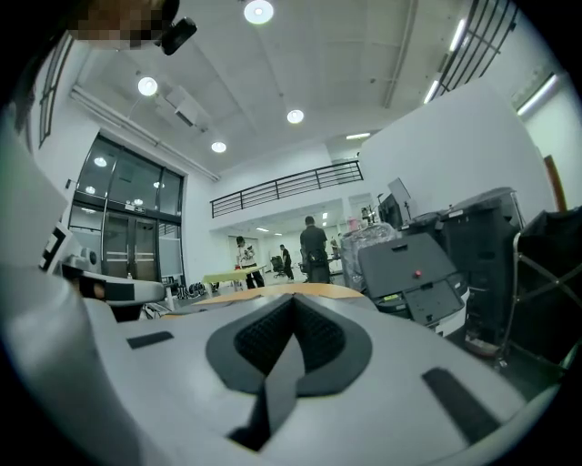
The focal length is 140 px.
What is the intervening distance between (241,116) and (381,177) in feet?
16.679

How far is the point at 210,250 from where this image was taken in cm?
502.8

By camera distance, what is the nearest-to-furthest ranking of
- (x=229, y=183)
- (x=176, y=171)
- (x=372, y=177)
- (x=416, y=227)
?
(x=416, y=227)
(x=372, y=177)
(x=176, y=171)
(x=229, y=183)

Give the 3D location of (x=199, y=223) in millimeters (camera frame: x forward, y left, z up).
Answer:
(4723, 3610, 174)

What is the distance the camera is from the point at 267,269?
8.076 metres

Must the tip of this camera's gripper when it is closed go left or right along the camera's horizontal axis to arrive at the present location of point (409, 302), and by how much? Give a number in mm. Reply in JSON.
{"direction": "right", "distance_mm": 480}

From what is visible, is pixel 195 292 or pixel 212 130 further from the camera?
pixel 212 130

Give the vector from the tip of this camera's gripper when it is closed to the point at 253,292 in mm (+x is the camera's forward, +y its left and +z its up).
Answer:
(805, 277, -412)

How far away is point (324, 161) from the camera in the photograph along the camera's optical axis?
15.440ft

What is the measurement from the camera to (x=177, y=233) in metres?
4.104

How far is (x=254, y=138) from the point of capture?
513.2cm

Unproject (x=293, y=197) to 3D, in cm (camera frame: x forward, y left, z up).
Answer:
(460.0, -1.6, 102.1)

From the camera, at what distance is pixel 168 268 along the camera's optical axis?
3444 millimetres

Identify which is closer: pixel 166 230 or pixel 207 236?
pixel 166 230

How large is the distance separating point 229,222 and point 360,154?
5270 mm

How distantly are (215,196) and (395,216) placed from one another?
644.9 centimetres

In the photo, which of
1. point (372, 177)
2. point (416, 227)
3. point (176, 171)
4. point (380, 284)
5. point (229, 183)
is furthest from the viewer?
point (229, 183)

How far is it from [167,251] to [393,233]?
563.3 cm

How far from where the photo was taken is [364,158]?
3694 mm

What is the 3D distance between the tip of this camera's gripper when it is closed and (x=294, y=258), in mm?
8184

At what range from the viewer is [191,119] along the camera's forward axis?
2609mm

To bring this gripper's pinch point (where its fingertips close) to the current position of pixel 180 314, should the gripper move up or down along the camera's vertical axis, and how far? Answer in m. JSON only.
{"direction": "down", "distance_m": 0.387}

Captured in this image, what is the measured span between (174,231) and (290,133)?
576.0cm

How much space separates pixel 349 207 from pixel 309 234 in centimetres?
252.8

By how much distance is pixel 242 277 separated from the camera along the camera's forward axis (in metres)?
2.320

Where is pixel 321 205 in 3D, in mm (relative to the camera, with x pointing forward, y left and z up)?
(4615, -984, 780)

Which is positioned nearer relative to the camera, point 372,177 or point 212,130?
point 372,177
